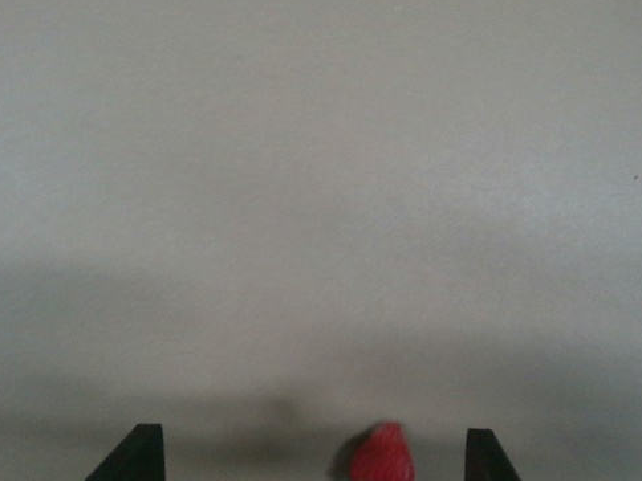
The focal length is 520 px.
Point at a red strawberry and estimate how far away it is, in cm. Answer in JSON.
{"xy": [380, 467], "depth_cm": 22.6}
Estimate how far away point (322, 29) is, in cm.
24.2
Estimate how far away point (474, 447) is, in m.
0.14
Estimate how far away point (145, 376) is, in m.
0.23
